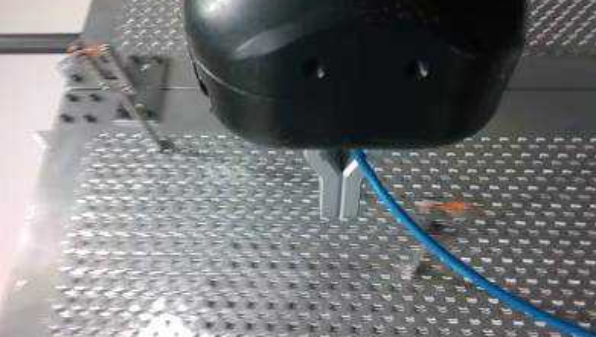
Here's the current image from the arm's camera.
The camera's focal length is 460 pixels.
The camera's distance to pixel (189, 202) comes out to 51 cm.
The distance from the camera to pixel (14, 55) is 65 cm.
Of pixel (483, 325) and pixel (509, 127), the shallower in depth is pixel (483, 325).
Pixel (19, 311) appears at a camera distance of 46 cm.
